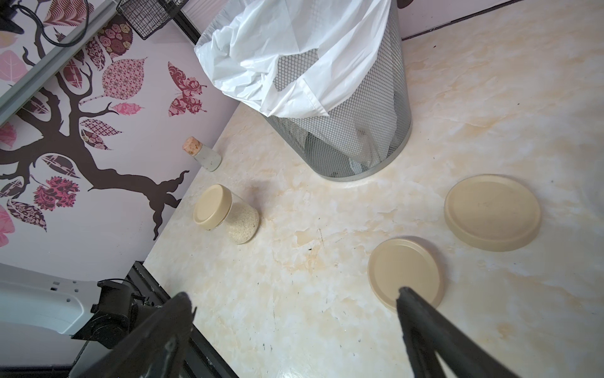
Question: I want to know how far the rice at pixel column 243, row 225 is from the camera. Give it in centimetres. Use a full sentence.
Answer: The distance between the lens and the rice at pixel column 243, row 225 is 43cm.

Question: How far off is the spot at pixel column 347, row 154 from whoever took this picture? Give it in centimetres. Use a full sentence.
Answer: The spot at pixel column 347, row 154 has a depth from the camera of 34cm.

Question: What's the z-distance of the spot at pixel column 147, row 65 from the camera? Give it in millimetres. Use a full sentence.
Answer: The spot at pixel column 147, row 65 lies at roughly 697mm from the camera.

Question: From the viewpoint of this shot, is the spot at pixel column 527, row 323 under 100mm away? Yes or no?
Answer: No.

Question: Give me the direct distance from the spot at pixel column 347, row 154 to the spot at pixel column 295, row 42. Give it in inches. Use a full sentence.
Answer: Measured point to point, the spot at pixel column 347, row 154 and the spot at pixel column 295, row 42 are 7in apart.

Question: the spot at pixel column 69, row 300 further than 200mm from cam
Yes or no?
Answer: Yes.

